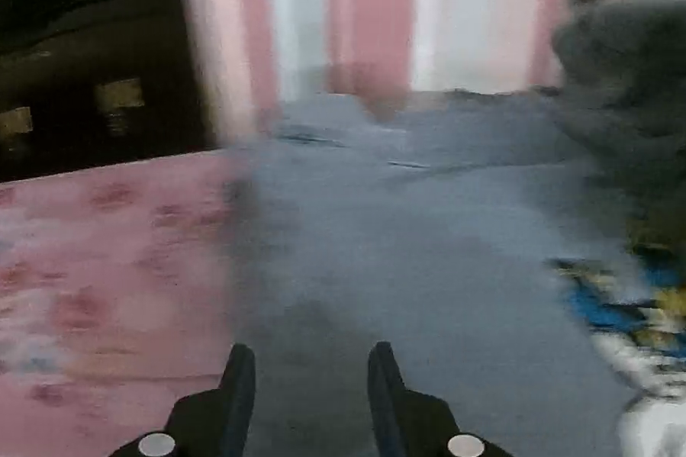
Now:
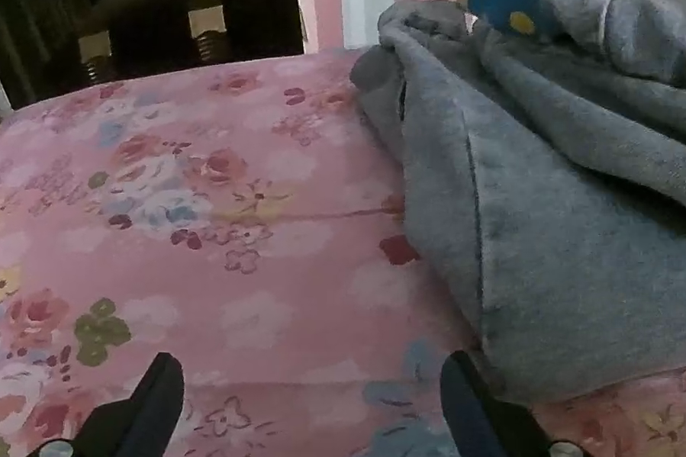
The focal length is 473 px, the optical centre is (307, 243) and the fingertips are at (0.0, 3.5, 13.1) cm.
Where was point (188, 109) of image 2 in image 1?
[69, 228]
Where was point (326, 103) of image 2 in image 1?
[198, 227]
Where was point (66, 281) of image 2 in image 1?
out of view
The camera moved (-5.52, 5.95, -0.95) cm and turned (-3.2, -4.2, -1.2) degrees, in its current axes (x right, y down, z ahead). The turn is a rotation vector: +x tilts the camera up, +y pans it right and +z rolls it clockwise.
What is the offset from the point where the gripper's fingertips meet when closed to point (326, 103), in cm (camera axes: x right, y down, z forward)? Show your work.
Match in image 1: (198, 227)
Lens distortion: small
Without the rotation = (198, 227) rotated by (3.2, 4.2, 1.2) degrees = (234, 199)
Disparity in y = 199 - 103 = 96 px
Pixels from centre = 199 - 243 = -44 px
Depth = (focal length · move down - pixels from centre · move ahead) / disparity = (473 · 5.95 - (-44) · (-0.95)) / 96 = (2814.35 - 41.8) / 96 = 2772.55 / 96 = 28.9 cm
Right of the camera ≈ 1.2 cm
Down from the camera ≈ -8.8 cm
Offset = (right, down, depth) - fingertips = (1.2, -8.8, 28.9) - (0.0, 3.5, 13.1) = (1.2, -12.3, 15.8) cm
Is that point where the fingertips would close? no
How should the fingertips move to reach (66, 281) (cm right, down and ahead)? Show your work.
Match in image 1: out of view, so can't triangulate
Estimated depth ≈ 19.9 cm
Right of the camera ≈ -11.2 cm
Down from the camera ≈ 1.8 cm
Offset = (right, down, depth) - fingertips = (-11.2, 1.8, 19.9) - (0.0, 3.5, 13.1) = (-11.2, -1.7, 6.8) cm
Is that point where the fingertips would close? no
